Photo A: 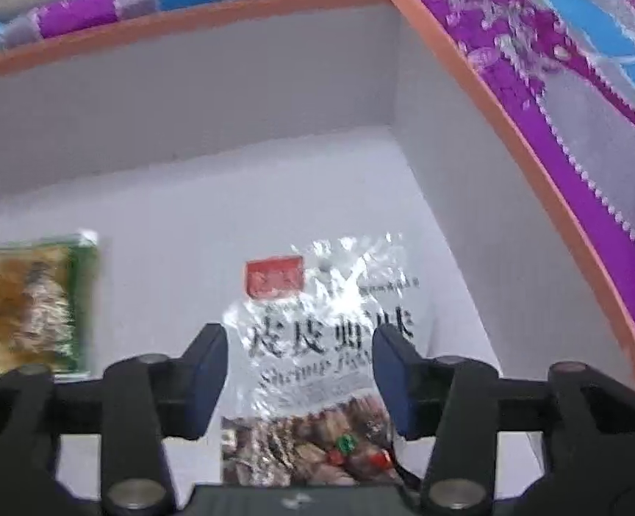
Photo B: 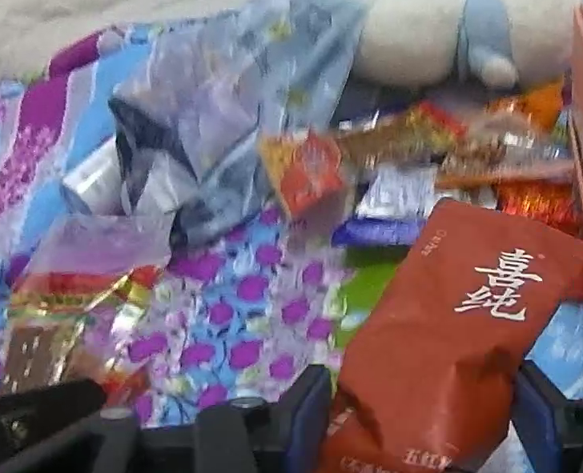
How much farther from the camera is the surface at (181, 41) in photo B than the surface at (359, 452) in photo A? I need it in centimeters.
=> 22.7 centimeters
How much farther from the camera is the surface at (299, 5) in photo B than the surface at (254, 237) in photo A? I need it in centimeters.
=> 17.4 centimeters
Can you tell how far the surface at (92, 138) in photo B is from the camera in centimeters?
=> 58.7 centimeters
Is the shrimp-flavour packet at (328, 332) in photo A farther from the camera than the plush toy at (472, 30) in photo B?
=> no
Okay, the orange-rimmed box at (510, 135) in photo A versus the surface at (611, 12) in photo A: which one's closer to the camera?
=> the orange-rimmed box at (510, 135) in photo A
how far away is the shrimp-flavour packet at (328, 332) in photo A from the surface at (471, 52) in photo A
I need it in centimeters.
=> 27.1 centimeters
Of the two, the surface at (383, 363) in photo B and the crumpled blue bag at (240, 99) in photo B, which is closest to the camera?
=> the surface at (383, 363) in photo B
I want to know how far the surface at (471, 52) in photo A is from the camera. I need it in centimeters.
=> 41.6 centimeters
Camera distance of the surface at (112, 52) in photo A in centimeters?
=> 29.3 centimeters
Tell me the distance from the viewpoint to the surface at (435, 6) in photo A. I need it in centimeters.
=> 46.7 centimeters
